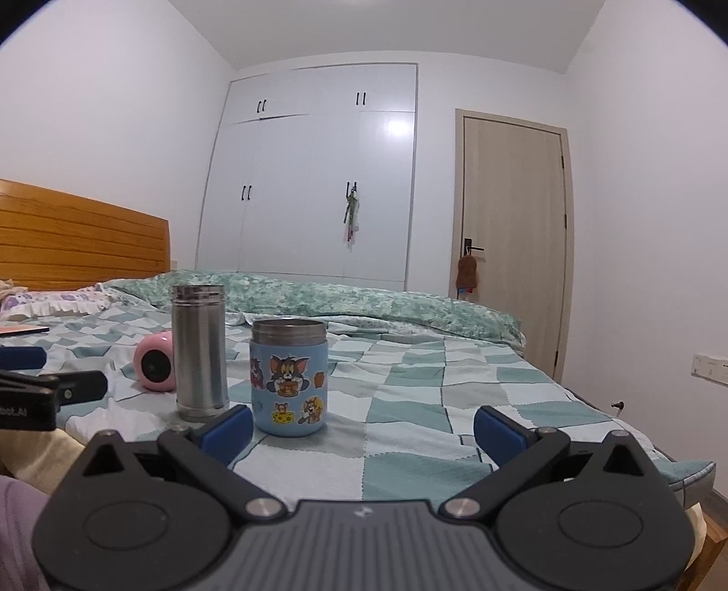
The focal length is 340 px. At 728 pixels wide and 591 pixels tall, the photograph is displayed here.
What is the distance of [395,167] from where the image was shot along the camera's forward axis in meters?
2.220

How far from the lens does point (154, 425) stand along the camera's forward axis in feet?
0.899

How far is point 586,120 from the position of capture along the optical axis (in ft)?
5.615

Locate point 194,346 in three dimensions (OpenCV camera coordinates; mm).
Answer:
(-176, 19, 312)

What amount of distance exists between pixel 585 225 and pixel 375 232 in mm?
1508

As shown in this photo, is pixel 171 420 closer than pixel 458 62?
Yes

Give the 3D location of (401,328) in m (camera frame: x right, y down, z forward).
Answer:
(0.109, 0.004, 1.076)

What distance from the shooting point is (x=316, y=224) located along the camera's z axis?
7.649 feet

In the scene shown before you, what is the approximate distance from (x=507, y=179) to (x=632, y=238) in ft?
3.404

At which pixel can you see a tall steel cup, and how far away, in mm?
(200, 350), 315 mm

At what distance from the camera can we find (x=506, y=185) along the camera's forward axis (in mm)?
2118

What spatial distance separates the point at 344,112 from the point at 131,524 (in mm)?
2767

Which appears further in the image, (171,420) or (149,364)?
(149,364)

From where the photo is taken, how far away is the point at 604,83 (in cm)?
132.9

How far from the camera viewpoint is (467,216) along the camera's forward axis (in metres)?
2.180

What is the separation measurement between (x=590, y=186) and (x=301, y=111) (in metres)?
2.242

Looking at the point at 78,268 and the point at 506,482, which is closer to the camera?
the point at 506,482

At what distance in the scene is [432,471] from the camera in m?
0.251

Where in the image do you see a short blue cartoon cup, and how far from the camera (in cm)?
(289, 375), 30.5 cm
